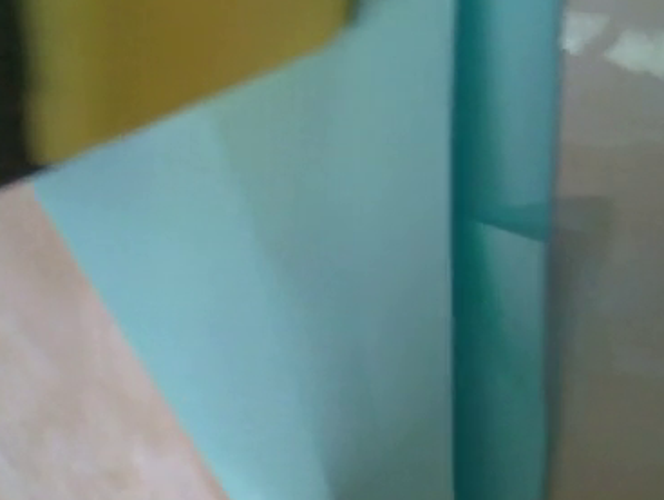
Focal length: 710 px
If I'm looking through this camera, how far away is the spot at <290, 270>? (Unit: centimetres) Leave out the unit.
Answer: 9.5
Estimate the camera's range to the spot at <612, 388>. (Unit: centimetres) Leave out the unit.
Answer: 7.1
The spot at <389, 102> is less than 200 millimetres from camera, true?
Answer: yes
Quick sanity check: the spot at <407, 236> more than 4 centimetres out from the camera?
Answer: yes
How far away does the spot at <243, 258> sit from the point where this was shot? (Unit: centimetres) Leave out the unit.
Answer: 10.0
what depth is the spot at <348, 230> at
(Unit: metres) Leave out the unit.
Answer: 0.088
